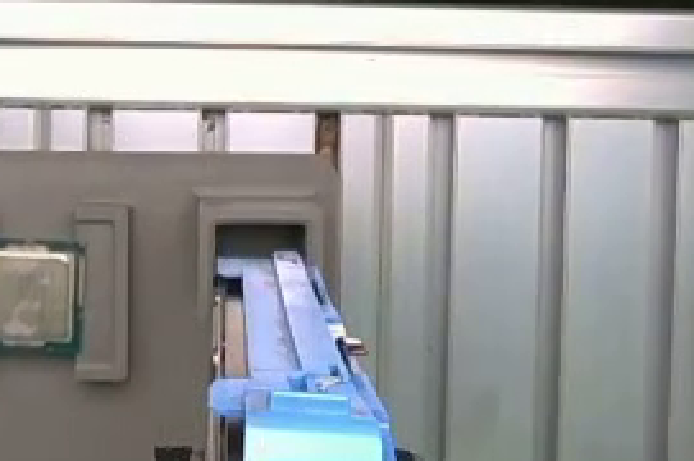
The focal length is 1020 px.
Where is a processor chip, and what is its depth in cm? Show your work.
Location: (24, 308)
Opposite edges: (24, 348), (29, 243)
Size in pixels = √((29 − 24)² + (348 − 243)²) = 105 px
Real size ≈ 3.5 cm
Depth = focal length × real size / size in pixels = 1020 × 3.5 / 105 = 34.0 cm
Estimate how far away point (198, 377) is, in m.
0.345
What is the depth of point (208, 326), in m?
0.343
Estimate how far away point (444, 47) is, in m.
0.353
